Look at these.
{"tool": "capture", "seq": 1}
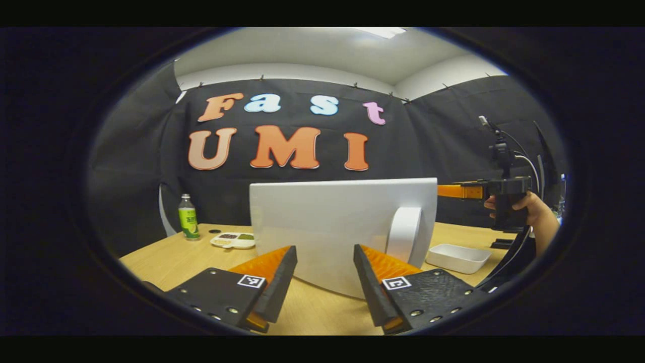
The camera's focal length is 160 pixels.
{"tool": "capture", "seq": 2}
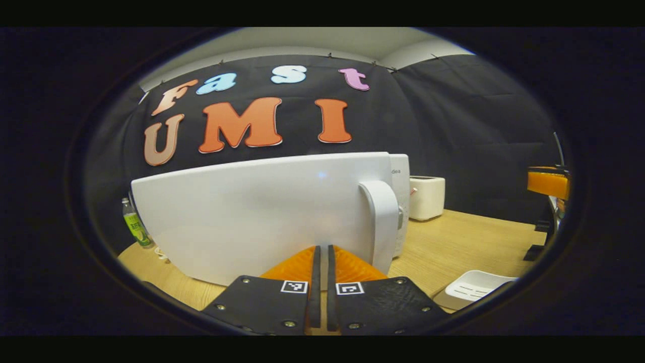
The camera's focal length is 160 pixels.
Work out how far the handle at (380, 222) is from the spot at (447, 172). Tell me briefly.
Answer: 30.0 inches or so.
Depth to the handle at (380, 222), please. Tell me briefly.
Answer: Estimated at 5.2 inches.
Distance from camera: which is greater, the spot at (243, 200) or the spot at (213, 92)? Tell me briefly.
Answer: The more distant is the spot at (213, 92).
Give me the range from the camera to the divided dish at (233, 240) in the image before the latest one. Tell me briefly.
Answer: Roughly 18.3 inches from the viewpoint.
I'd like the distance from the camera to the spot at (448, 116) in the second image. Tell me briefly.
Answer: Estimated at 24.8 inches.
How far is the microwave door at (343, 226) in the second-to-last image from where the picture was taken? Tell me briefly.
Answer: Depth: 7.3 inches.
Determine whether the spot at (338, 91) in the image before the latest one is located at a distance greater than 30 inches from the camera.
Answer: Yes
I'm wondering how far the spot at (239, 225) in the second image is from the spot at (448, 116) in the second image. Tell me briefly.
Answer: Best guess: 41.7 inches.
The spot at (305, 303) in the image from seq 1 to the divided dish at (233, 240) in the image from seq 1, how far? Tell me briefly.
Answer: About 15.6 inches, straight-line.
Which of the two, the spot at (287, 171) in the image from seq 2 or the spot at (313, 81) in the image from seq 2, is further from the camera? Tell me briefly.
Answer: The spot at (313, 81) in the image from seq 2 is more distant.
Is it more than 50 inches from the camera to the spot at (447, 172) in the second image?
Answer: No
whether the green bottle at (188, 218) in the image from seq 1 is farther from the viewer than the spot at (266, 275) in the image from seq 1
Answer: Yes
